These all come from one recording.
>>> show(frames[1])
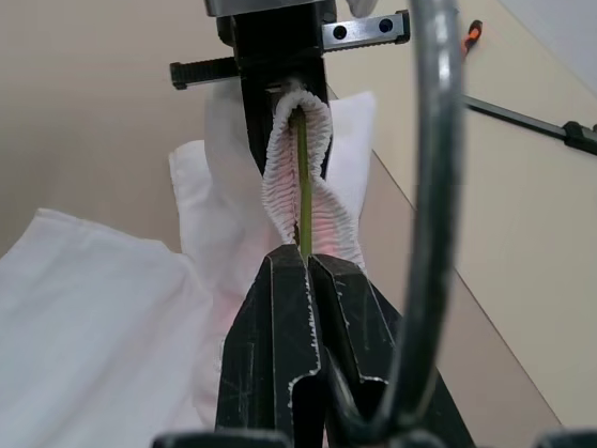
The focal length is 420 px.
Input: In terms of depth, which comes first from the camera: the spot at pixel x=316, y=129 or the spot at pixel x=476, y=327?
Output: Pretty sure it's the spot at pixel x=316, y=129.
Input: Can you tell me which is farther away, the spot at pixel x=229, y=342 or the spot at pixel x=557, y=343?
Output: That's the spot at pixel x=557, y=343.
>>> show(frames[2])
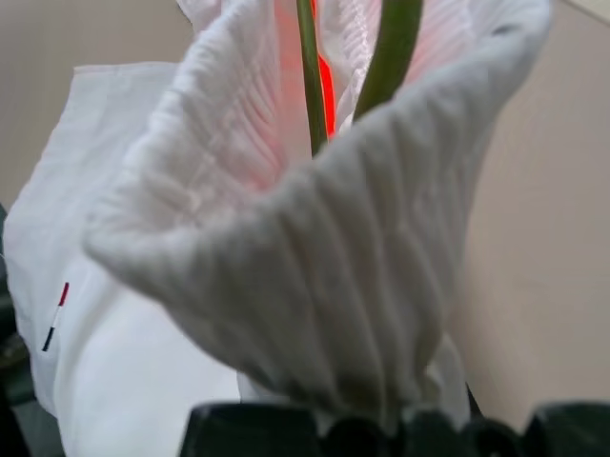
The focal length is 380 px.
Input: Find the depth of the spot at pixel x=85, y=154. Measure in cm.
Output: Roughly 25.4 cm.
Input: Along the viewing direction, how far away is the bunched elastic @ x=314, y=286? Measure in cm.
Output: Its depth is about 7.6 cm.
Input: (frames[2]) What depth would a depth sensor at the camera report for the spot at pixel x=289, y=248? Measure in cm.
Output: Roughly 7.4 cm from the viewpoint.
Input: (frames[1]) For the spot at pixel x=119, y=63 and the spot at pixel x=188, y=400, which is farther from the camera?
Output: The spot at pixel x=119, y=63, I'd say.
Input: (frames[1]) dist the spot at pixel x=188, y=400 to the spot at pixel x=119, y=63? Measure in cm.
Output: Around 31.9 cm.
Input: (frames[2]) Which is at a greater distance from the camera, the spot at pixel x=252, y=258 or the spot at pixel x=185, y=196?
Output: Probably the spot at pixel x=185, y=196.
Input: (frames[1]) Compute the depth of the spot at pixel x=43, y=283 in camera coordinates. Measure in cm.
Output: It's roughly 27.2 cm from the lens.
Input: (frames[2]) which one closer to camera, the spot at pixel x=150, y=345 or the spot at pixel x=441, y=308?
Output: I'd say the spot at pixel x=441, y=308.
